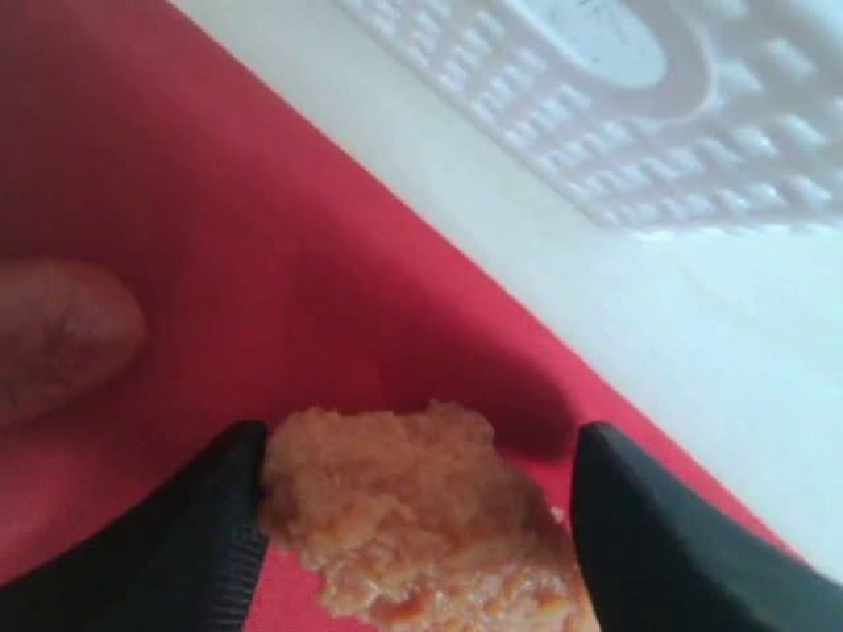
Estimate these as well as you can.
- What is the distance between the camera and the fried nugget at column 408, row 506?
[a] 106mm
[b] 53mm
- a
